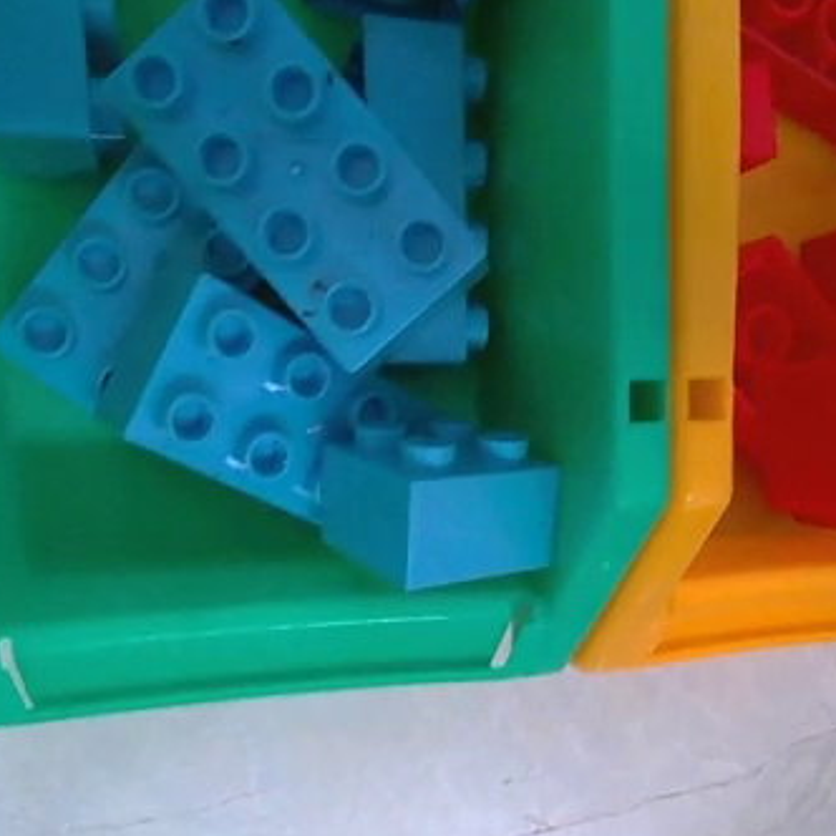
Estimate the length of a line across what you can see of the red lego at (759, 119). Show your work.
Real size: about 2.1 cm
Endpoints: (759, 64), (759, 164)
Size in pixels = 164 - 64 = 100 px
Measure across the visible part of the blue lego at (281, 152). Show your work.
Real size: about 6.3 cm
Endpoints: (168, 23), (424, 314)
Size in pixels = sqrt((424 - 168)^2 + (314 - 23)^2) = 388 px
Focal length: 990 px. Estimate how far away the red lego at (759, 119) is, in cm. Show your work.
Depth = focal length * real size / size in pixels = 990 * 2.1 / 100 = 20.8 cm
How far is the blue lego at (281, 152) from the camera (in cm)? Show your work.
Depth = focal length * real size / size in pixels = 990 * 6.3 / 388 = 16.1 cm
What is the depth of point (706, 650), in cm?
21.7
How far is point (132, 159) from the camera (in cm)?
18.0
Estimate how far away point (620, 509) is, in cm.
16.2
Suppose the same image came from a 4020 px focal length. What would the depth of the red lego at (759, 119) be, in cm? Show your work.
Depth = focal length * real size / size in pixels = 4020 * 2.1 / 100 = 84.4 cm
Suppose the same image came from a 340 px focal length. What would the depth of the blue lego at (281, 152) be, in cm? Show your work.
Depth = focal length * real size / size in pixels = 340 * 6.3 / 388 = 5.5 cm
